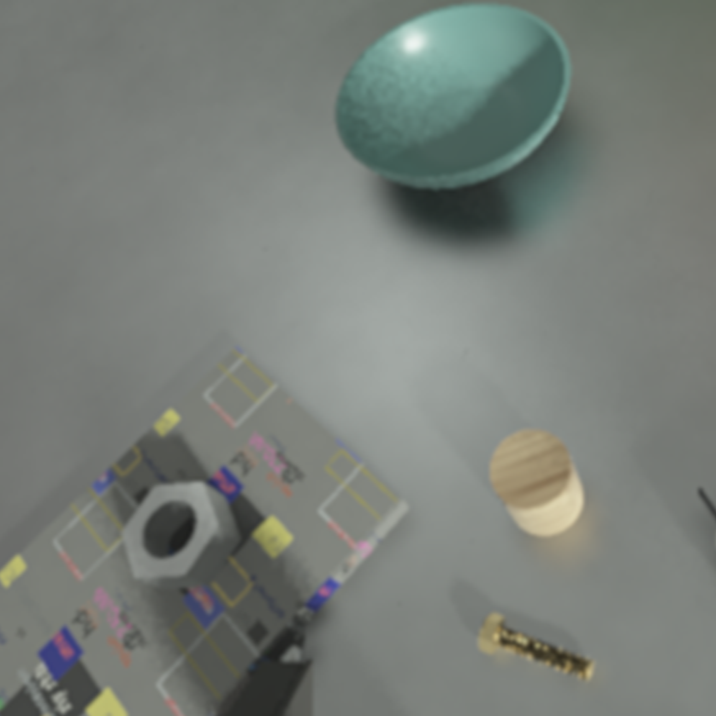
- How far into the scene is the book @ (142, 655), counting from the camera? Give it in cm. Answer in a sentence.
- From the lens, the book @ (142, 655) is about 37.4 cm away.
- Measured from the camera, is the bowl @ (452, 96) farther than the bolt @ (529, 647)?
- yes
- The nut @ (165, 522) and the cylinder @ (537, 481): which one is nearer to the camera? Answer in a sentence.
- Comparing the nut @ (165, 522) with the cylinder @ (537, 481), the nearer to the camera is the cylinder.
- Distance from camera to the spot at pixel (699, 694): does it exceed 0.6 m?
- no
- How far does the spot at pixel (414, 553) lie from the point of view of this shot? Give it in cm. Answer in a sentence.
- From where the picture was taken, the spot at pixel (414, 553) is about 36.2 cm away.
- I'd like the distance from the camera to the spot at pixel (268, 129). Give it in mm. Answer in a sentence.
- The estimated depth of the spot at pixel (268, 129) from the camera is 518 mm.
